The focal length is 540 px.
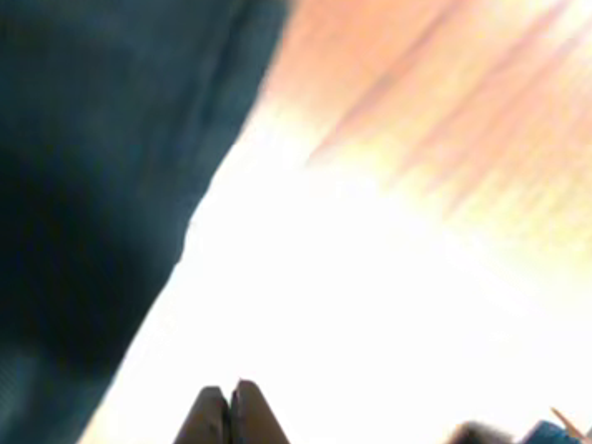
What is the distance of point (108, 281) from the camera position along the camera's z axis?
0.350 ft

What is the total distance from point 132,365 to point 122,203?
0.040m

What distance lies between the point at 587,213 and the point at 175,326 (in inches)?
6.25

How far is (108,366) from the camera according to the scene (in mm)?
115

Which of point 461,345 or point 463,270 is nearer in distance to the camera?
point 463,270

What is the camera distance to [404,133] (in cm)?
13.5

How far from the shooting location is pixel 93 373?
114mm

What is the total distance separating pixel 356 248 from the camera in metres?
0.144

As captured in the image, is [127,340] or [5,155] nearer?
[5,155]

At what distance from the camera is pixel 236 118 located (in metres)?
0.106

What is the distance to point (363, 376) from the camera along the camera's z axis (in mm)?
173

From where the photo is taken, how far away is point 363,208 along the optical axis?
5.45 inches

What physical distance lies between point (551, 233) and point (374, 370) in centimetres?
7.9

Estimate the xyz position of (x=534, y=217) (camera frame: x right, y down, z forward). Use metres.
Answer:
(0.077, -0.002, 0.187)

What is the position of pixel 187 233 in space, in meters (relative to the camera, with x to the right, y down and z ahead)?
(-0.023, 0.002, 0.112)

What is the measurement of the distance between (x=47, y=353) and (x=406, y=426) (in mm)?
143

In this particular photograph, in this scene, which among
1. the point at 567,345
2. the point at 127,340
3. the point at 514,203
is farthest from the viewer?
the point at 567,345

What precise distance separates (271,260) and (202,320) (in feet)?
0.071

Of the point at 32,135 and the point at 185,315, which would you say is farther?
the point at 185,315

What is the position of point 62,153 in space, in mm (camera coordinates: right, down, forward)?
(-41, -12, 91)

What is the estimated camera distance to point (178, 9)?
0.298 ft

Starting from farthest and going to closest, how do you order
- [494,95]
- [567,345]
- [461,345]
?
[567,345] > [461,345] > [494,95]

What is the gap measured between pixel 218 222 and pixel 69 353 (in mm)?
42
